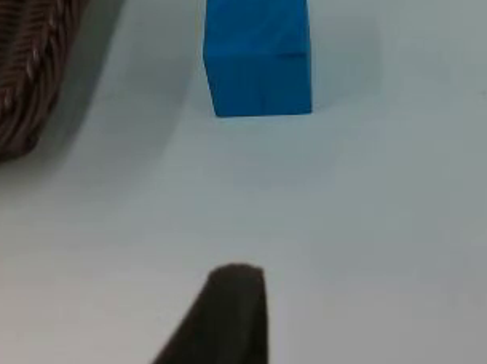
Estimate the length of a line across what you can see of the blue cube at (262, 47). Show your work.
Real size ≈ 4.9 cm
Edge pixels: (203, 49), (308, 46)
Size in the image = √((308 − 203)² + (49 − 46)²) = 105 px
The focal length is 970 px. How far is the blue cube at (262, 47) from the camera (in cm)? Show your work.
Distance from the camera = focal length × real size ÷ size in the image = 970 × 4.9 ÷ 105 = 45.3 cm
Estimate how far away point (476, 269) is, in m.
0.43
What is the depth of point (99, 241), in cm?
44.5
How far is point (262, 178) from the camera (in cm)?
46.2
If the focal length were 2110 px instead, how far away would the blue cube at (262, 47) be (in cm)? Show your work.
Distance from the camera = focal length × real size ÷ size in the image = 2110 × 4.9 ÷ 105 = 98.5 cm
